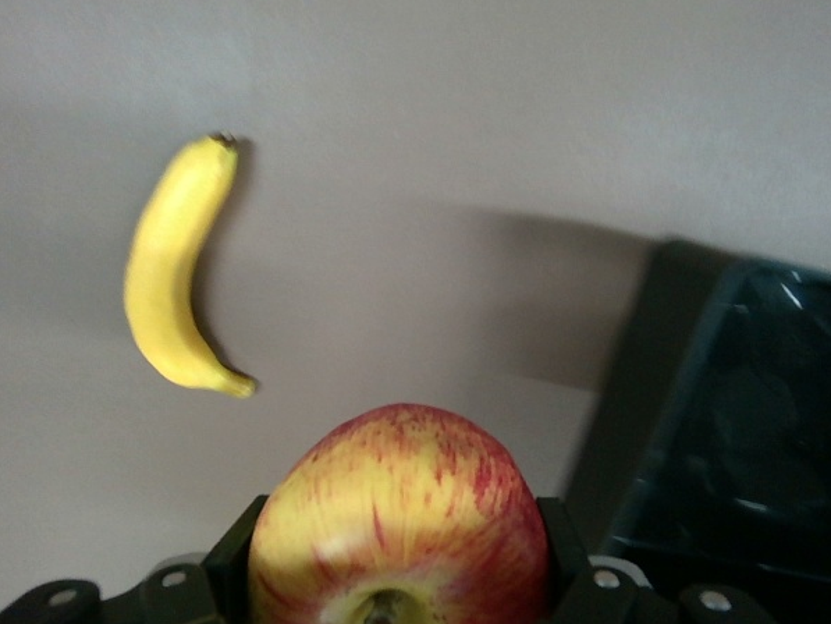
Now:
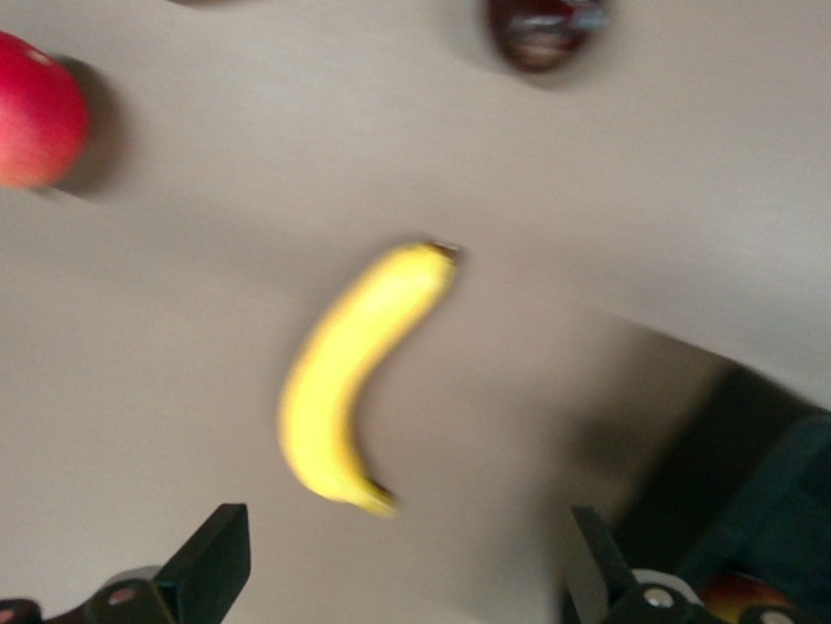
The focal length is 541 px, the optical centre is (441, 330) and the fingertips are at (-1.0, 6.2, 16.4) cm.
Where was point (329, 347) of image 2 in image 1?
[144, 243]
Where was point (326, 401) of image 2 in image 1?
[156, 293]
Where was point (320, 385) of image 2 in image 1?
[147, 279]
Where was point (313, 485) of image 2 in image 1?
[176, 378]
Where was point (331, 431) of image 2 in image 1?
[170, 321]
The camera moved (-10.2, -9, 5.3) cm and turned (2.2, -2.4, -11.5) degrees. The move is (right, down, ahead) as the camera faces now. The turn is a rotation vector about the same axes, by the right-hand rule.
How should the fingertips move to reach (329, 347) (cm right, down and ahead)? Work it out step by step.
Match in image 1: (144, 243)
Lens distortion: small
Without the rotation = (144, 243) rotated by (-2.2, 2.4, 11.5) degrees = (195, 212)
Parallax in y = 212 − 347 = -135 px
Pixels from centre = 212 − 330 = -118 px
Depth = (focal length × move down − pixels from centre × move ahead) / parallax = (541 × (-9) − (-118) × 5.3) / (-135) = (-4869 − (-625.4)) / (-135) = -4243.6 / (-135) = 31.4 cm
Right of the camera = (x − centre x) × depth / focal length = (329 − 441) × 31.4 / 541 = -6.5 cm
Down from the camera = (y − centre y) × depth / focal length = (347 − 330) × 31.4 / 541 = 1.0 cm
Offset = (right, down, depth) − fingertips = (-6.5, 1.0, 31.4) − (-1.0, 6.2, 16.4) = (-5.5, -5.2, 15.0) cm
Between the fingers? no
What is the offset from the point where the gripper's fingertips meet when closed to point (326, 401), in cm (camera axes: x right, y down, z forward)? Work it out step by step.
Match in image 1: (156, 293)
Lens distortion: small
Without the rotation = (156, 293) rotated by (-2.2, 2.4, 11.5) degrees = (196, 262)
Parallax in y = 262 − 401 = -139 px
Pixels from centre = 262 − 330 = -68 px
Depth = (focal length × move down − pixels from centre × move ahead) / parallax = (541 × (-9) − (-68) × 5.3) / (-139) = (-4869 − (-360.4)) / (-139) = -4508.6 / (-139) = 32.4 cm
Right of the camera = (x − centre x) × depth / focal length = (326 − 441) × 32.4 / 541 = -6.9 cm
Down from the camera = (y − centre y) × depth / focal length = (401 − 330) × 32.4 / 541 = 4.3 cm
Offset = (right, down, depth) − fingertips = (-6.9, 4.3, 32.4) − (-1.0, 6.2, 16.4) = (-5.9, -1.9, 16.0) cm
Between the fingers? no
